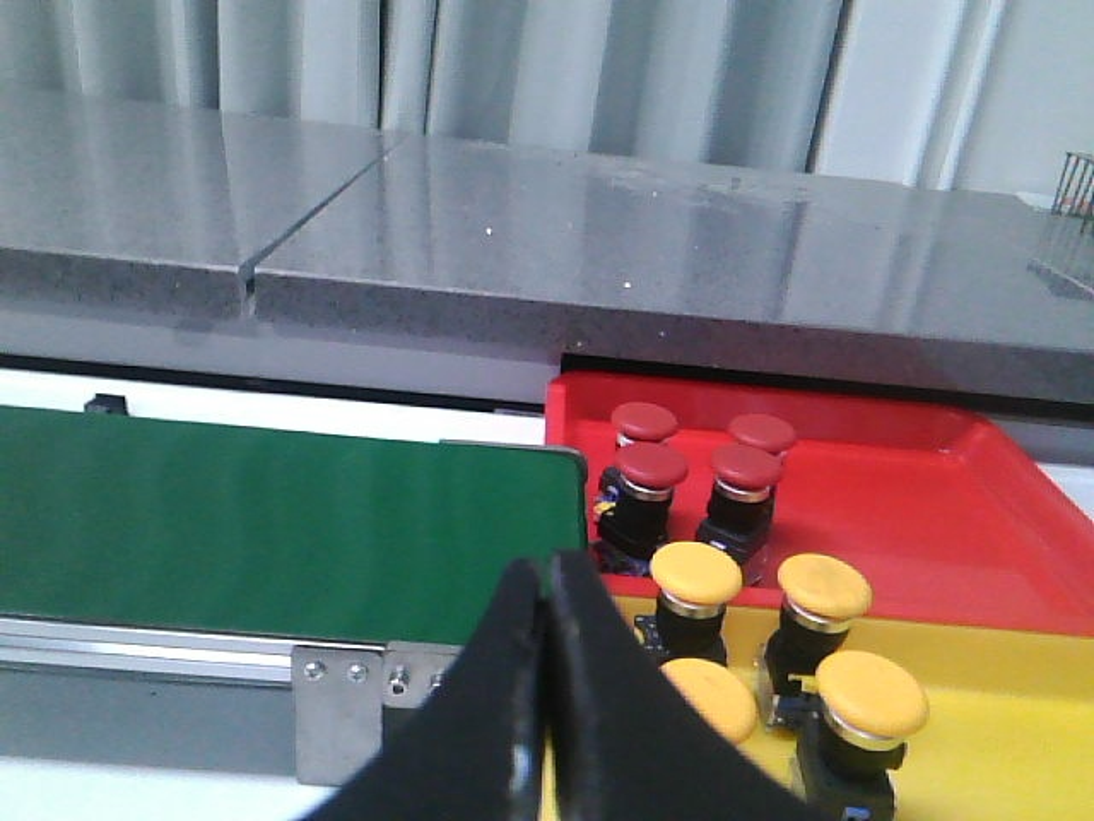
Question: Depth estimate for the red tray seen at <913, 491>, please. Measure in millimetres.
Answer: Depth: 572 mm.

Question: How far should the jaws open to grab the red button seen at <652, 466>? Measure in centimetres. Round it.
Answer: 3 cm or so.

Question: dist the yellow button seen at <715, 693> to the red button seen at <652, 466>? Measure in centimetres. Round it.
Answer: 15 cm or so.

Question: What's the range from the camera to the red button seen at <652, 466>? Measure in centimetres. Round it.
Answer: About 42 cm from the camera.

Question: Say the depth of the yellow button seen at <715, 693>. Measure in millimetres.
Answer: That's 293 mm.

